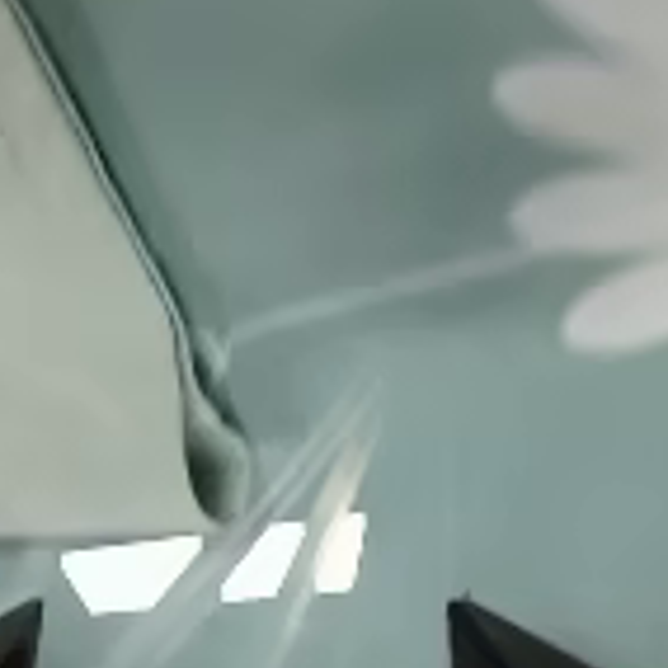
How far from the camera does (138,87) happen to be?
0.210 metres

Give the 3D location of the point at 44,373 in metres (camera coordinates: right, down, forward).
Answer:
(-0.070, 0.010, 0.258)

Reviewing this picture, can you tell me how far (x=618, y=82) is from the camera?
17.7cm

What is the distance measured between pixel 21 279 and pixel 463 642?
0.131 metres

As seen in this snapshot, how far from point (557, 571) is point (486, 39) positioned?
0.360 feet

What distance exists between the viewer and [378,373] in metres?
0.221

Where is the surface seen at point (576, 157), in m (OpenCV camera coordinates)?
(0.040, -0.029, 0.185)

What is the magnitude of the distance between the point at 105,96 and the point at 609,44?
0.313 feet

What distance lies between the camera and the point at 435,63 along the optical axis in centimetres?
18.6

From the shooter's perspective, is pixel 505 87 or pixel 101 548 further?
pixel 101 548

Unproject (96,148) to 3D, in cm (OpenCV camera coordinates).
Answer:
(-4.9, -3.8, 22.1)

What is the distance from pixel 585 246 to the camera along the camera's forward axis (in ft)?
0.629

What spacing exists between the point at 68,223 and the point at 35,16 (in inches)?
1.70

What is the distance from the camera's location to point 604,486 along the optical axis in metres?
0.213

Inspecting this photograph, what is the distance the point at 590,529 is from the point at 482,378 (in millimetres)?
39

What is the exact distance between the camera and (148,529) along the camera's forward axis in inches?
10.68

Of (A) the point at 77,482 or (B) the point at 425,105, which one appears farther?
(A) the point at 77,482

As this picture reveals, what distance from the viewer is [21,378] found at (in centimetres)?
26.2

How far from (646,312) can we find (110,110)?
10.9cm

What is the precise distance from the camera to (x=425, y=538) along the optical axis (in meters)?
0.236
